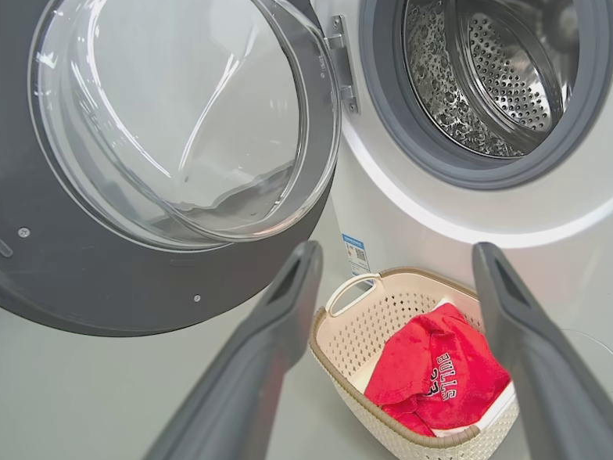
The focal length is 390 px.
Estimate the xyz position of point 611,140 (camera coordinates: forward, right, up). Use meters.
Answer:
(0.320, 0.288, 0.088)

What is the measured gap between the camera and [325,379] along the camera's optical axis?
637mm

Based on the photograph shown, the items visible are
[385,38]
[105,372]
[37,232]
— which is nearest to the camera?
[37,232]

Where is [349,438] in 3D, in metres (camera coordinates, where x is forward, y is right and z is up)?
(0.533, 0.059, -0.299)

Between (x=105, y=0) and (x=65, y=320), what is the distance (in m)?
0.25

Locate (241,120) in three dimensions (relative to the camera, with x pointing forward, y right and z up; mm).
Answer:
(397, -61, 106)

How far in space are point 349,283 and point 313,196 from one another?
19.3 cm

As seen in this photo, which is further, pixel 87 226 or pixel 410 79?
pixel 410 79

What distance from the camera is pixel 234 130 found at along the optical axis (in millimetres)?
392

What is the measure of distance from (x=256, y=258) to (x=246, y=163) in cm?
11.2

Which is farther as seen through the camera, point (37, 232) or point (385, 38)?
point (385, 38)

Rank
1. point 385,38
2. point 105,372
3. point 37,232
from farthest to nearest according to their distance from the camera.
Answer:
point 105,372
point 385,38
point 37,232

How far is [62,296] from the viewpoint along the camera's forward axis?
0.34 m

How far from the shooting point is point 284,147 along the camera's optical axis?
43.0 cm

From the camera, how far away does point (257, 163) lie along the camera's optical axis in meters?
0.41

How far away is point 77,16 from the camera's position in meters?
0.32

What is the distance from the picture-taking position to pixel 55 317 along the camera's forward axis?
0.34 m

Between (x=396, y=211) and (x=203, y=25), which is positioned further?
(x=396, y=211)

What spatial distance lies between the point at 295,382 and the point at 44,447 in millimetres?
420

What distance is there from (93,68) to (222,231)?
158 millimetres

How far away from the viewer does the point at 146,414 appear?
68.1 centimetres

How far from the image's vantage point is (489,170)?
44.1 centimetres

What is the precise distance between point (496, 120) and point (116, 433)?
73.7 cm
